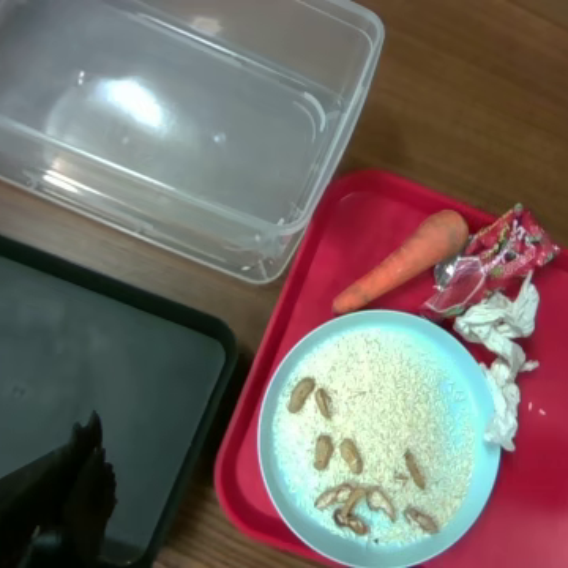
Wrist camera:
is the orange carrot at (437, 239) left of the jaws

No

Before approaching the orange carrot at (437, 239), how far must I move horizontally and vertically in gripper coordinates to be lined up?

Right: 6.5 centimetres; down: 7.6 centimetres

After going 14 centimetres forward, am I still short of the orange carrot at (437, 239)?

Yes

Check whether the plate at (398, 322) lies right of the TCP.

Yes

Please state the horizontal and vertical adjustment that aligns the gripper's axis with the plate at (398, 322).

Right: 3.3 centimetres; down: 13.1 centimetres

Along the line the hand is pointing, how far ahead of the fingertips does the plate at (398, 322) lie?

27.7 centimetres

